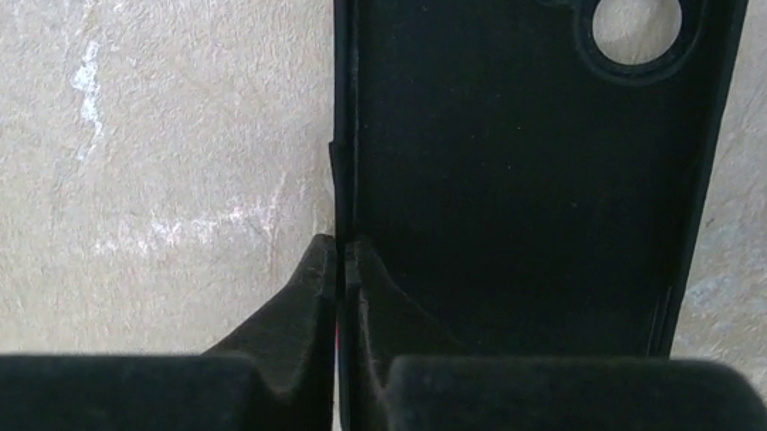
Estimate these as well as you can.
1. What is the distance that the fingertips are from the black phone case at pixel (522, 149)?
48 mm
